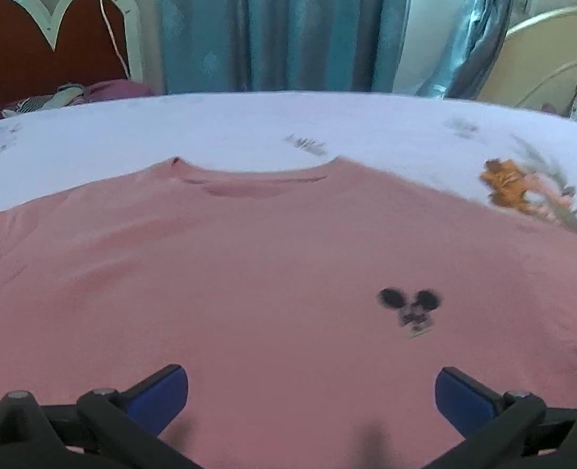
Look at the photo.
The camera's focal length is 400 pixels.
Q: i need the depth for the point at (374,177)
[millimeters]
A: 403 mm
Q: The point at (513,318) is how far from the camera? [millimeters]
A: 262 mm
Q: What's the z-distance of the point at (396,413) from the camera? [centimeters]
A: 21 cm
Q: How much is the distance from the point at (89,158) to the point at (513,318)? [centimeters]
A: 49 cm
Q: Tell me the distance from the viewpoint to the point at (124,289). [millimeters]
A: 281 mm
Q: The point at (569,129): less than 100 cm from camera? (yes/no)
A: Yes
